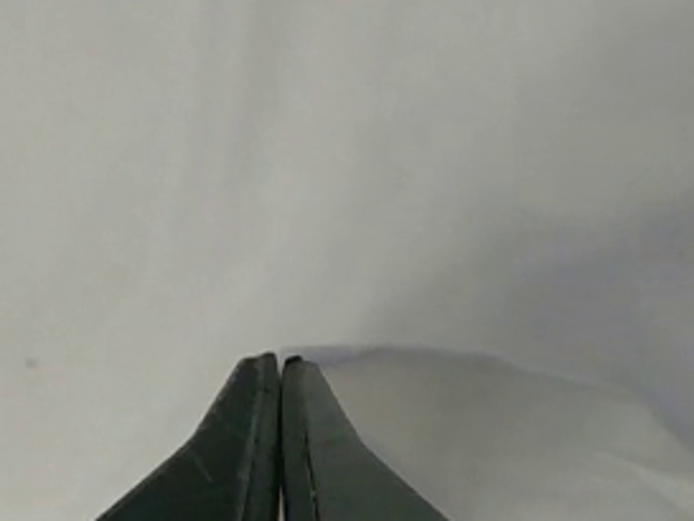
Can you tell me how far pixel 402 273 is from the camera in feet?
0.95

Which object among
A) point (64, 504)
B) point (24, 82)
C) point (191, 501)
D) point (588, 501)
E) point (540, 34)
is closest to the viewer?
point (191, 501)

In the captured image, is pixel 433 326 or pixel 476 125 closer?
pixel 476 125

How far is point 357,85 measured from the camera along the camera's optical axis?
0.913 feet

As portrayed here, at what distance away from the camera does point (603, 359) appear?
275 millimetres

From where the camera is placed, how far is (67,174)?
1.053ft

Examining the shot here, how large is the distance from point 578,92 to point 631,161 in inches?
0.87

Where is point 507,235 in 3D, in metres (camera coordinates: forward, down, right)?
(0.275, -0.007, 0.043)

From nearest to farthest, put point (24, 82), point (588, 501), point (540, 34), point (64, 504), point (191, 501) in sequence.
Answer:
point (191, 501) → point (540, 34) → point (588, 501) → point (24, 82) → point (64, 504)

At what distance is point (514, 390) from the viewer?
11.22 inches

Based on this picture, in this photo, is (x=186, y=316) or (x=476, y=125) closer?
(x=476, y=125)

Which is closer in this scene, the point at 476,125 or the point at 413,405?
the point at 476,125

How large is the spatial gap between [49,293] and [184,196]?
6.7cm

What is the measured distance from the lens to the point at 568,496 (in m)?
0.29

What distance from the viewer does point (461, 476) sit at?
299 mm

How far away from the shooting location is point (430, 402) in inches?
11.63

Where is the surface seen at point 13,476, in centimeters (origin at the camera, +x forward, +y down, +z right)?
(36.6, 8.1, -12.5)

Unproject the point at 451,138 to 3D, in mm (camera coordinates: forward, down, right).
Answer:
(273, -33, 28)

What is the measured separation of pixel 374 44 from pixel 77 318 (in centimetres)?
14.1

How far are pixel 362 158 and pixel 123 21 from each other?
8.5cm

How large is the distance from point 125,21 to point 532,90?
0.12 metres

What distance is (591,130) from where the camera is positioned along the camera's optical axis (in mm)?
260

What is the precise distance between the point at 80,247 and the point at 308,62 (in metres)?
0.10
